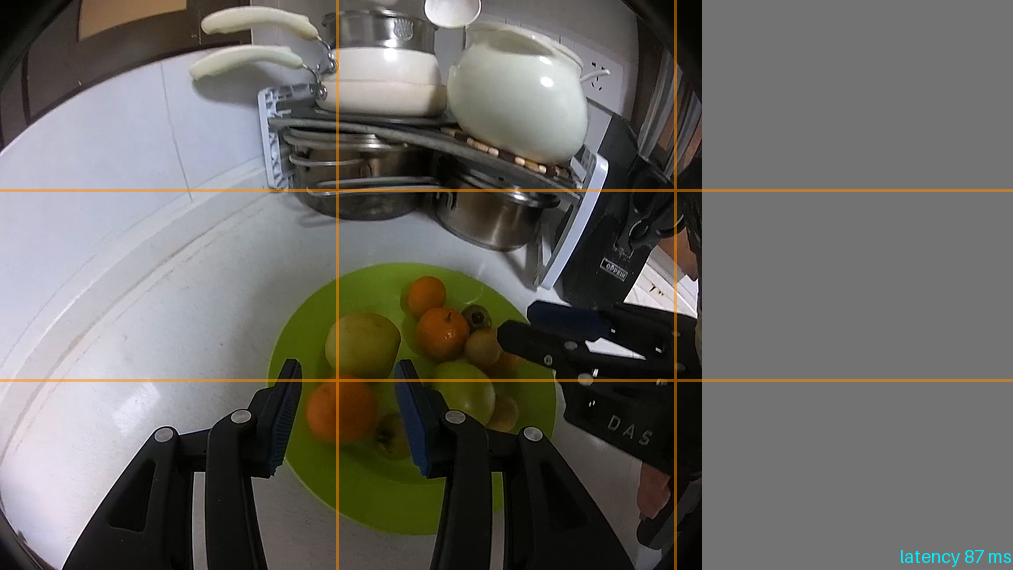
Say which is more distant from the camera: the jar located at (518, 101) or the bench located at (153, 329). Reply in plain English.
The bench, it's more distant.

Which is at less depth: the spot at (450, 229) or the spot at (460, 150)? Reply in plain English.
The spot at (460, 150) sits closer.

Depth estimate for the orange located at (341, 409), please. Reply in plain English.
It's about 13.4 cm away.

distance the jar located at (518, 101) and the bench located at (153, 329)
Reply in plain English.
My estimate is 38.8 cm.

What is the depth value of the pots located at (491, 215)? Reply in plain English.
Close to 26.6 cm.

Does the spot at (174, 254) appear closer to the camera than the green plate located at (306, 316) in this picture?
No

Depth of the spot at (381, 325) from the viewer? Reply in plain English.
That's 16.6 cm.

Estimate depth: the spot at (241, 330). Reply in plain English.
Close to 22.0 cm.

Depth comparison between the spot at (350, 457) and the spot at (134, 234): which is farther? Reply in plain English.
My answer is the spot at (134, 234).

